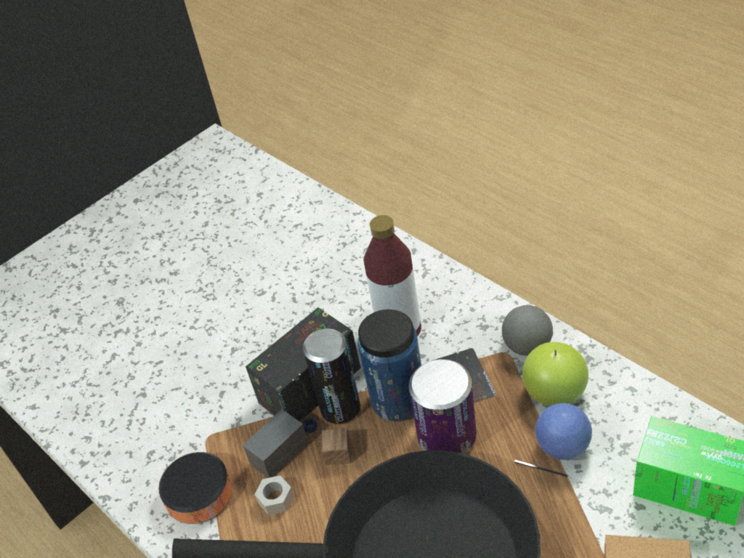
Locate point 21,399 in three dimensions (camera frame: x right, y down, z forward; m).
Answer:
(-0.487, 0.167, 1.359)

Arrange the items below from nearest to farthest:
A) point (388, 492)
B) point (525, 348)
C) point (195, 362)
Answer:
point (388, 492) < point (525, 348) < point (195, 362)

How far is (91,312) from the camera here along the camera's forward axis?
1460 millimetres

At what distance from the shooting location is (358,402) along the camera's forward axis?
1.253m

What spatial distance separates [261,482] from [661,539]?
0.468 meters

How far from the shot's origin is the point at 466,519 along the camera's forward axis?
44.65 inches

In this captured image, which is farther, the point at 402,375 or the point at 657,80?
the point at 657,80

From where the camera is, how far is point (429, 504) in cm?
115.4

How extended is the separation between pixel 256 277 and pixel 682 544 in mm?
714

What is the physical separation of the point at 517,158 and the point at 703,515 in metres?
1.557

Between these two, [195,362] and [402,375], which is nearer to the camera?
[402,375]

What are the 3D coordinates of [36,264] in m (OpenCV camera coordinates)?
(-0.532, -0.024, 1.552)

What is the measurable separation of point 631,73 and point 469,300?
1599 millimetres

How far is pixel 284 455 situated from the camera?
47.72 inches

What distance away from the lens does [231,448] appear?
1253 mm

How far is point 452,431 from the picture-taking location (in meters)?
1.155

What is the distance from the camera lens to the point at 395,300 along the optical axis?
4.173 feet

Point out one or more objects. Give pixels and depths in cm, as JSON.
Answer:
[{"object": "box", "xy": [289, 368], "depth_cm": 122.9}, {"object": "bottle", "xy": [391, 272], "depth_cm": 123.6}]
